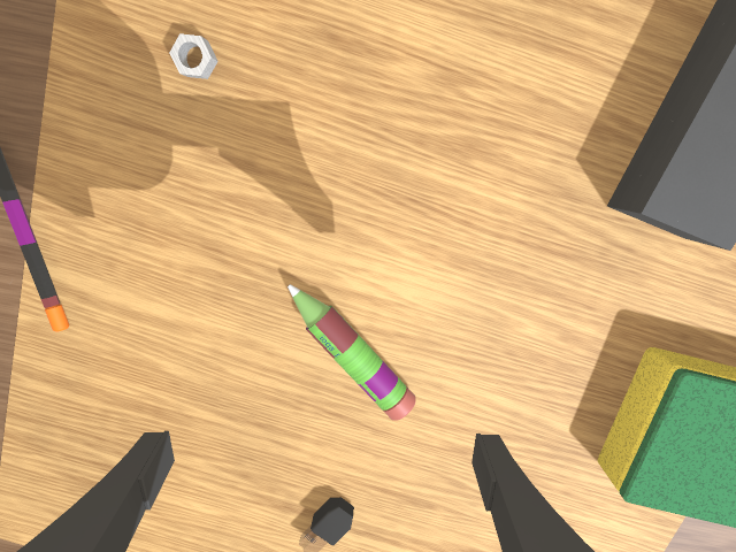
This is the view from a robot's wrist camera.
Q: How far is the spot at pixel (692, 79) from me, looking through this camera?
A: 184 millimetres.
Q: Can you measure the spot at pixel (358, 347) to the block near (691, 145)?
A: 164 millimetres.
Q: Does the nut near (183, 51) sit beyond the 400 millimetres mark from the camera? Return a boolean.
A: False
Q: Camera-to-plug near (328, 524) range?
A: 249 millimetres.
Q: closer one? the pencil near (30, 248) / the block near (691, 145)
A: The block.
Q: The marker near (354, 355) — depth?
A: 218 millimetres.
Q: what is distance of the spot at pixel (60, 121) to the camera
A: 212 millimetres.
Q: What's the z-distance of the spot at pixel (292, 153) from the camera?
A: 212 millimetres.
